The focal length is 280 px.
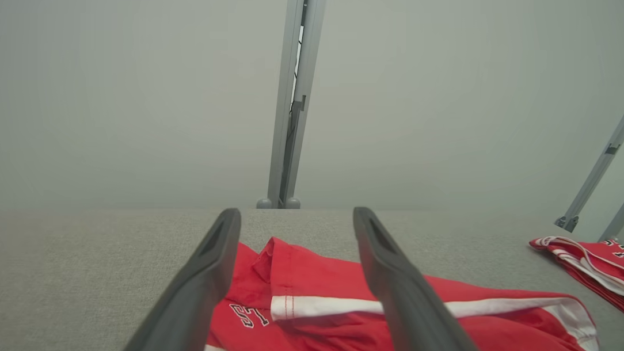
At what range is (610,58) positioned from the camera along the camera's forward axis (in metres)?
0.77

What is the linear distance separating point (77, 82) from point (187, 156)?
0.24 m

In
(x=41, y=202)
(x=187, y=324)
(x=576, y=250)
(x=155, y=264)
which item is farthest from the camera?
(x=41, y=202)

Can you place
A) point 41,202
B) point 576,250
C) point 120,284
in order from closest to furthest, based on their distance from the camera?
point 120,284 → point 576,250 → point 41,202

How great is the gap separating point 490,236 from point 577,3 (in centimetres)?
67.1

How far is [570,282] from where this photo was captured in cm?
34.9

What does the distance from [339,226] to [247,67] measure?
1.270 ft

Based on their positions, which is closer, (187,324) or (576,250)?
(187,324)

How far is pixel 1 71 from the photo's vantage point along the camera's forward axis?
0.48 metres

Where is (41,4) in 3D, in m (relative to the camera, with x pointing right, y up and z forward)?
(-0.466, 0.296, 0.465)

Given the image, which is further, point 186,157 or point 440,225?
point 186,157

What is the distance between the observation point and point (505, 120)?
77.8cm

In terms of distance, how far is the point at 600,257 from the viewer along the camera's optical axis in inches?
15.13

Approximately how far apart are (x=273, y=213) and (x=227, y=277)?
1.114 feet

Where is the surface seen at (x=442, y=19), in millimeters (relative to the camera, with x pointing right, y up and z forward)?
(285, 341, 641)

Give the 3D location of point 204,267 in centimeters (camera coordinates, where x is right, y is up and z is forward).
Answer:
(-2.9, -2.4, 7.2)

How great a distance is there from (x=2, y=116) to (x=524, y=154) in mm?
1267

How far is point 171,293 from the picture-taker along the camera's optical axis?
0.07m

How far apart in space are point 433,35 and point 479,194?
0.49 metres

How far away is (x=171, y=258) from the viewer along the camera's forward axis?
0.914 feet

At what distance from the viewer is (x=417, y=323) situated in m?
0.06

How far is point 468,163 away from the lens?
0.81 m

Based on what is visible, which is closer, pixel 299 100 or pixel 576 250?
pixel 576 250
